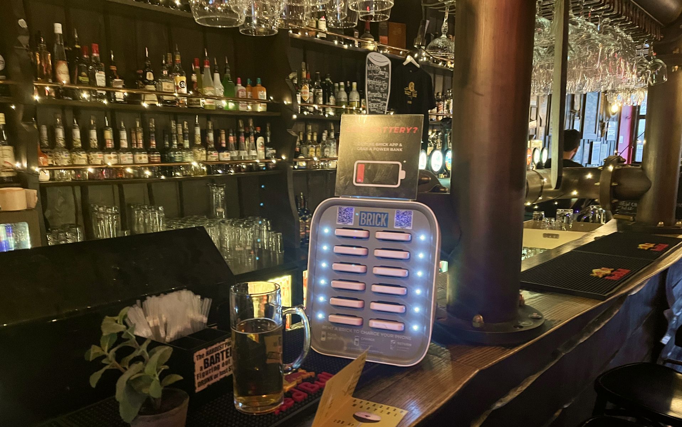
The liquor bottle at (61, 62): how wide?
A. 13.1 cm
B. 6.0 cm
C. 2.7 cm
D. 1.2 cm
B
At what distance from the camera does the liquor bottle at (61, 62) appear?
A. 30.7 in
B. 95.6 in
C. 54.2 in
B
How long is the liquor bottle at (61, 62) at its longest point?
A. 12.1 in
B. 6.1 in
A
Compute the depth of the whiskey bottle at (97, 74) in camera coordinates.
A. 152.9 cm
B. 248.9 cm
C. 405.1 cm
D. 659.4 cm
B
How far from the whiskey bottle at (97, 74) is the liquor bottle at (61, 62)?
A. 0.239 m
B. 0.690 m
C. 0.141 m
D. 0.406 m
C
